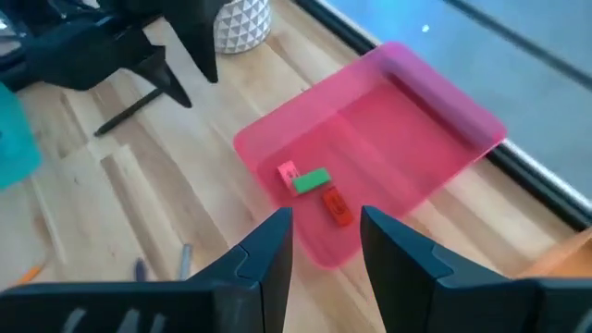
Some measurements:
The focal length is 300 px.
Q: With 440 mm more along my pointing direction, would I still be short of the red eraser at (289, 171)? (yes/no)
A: no
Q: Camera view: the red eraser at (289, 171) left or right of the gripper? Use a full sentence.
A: The red eraser at (289, 171) is positioned to the gripper's left.
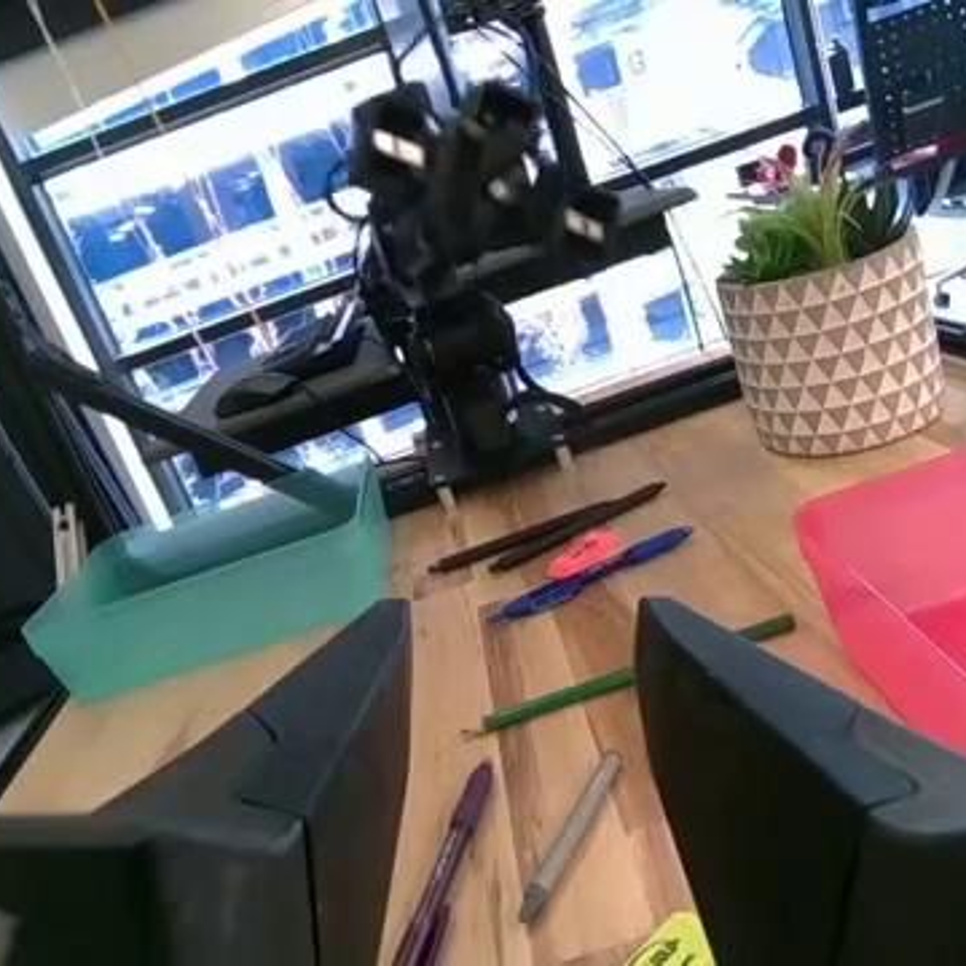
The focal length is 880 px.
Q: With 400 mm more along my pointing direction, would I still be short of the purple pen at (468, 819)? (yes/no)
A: no
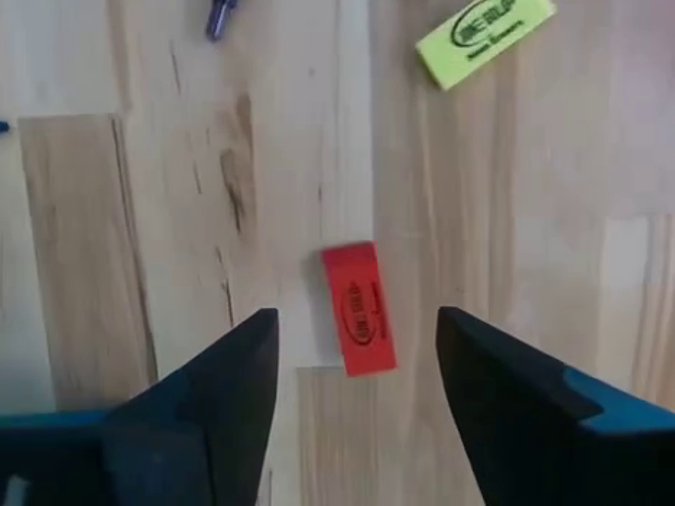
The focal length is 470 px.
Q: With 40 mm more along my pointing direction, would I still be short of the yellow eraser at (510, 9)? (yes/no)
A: yes
